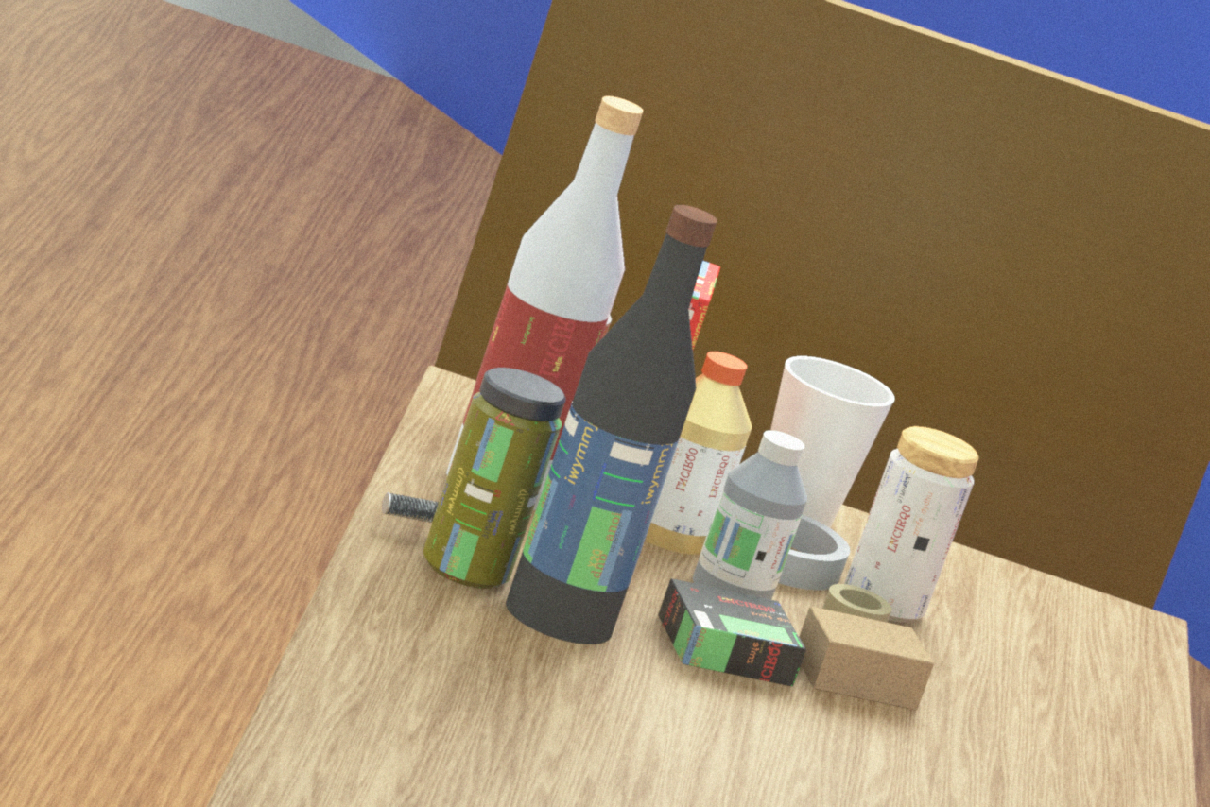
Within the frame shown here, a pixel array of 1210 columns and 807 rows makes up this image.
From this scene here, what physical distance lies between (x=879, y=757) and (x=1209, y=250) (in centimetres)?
82.7

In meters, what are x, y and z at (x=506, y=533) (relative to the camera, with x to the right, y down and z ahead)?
(-0.067, 0.088, 3.015)

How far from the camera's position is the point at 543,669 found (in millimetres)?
2933

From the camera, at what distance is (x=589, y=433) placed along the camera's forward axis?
2.951m

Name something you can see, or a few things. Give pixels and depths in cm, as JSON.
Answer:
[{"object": "jar", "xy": [913, 521], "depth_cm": 319.4}, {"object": "box", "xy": [731, 632], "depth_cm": 301.7}]

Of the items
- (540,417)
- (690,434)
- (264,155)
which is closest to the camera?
(540,417)

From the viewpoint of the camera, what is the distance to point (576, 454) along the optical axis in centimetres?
295.9

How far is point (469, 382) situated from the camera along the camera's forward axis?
134.90 inches

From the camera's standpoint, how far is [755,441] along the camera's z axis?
12.262 ft

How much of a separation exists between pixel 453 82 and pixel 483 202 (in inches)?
18.61

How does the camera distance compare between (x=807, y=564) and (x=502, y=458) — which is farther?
(x=807, y=564)

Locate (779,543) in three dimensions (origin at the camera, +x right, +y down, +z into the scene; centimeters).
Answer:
(12.3, 9.9, 314.5)

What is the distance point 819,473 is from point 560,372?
26.0 centimetres

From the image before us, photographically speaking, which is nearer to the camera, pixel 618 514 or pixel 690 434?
pixel 618 514

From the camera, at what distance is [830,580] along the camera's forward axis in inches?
127.68

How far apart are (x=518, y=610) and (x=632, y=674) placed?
9.1 centimetres

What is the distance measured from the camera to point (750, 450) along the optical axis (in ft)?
12.271

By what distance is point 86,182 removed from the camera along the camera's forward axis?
671.6 centimetres
